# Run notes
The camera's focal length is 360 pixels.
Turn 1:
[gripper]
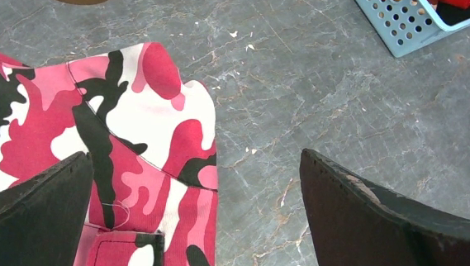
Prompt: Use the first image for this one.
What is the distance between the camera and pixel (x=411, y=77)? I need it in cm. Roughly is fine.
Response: roughly 50 cm

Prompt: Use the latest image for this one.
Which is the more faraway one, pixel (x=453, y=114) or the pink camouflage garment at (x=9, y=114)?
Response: pixel (x=453, y=114)

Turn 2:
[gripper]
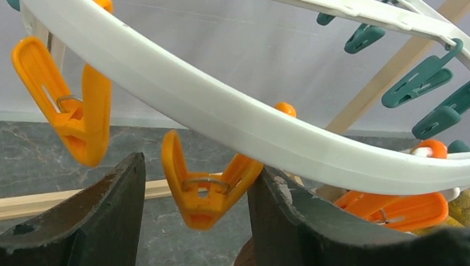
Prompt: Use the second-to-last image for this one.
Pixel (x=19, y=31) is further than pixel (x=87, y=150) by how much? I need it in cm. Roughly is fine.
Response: roughly 5 cm

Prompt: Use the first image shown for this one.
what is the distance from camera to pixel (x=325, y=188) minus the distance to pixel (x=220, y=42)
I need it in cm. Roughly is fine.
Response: roughly -29 cm

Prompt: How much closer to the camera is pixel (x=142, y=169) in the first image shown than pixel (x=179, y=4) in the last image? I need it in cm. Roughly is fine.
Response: 22 cm

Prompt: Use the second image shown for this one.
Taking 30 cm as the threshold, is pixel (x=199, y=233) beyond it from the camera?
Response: yes

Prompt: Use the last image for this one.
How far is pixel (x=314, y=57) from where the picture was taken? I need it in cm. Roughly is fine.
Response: roughly 68 cm

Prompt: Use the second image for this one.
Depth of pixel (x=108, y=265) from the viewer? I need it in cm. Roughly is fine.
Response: roughly 9 cm

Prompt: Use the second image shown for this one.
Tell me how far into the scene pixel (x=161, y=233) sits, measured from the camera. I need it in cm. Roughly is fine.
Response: roughly 56 cm

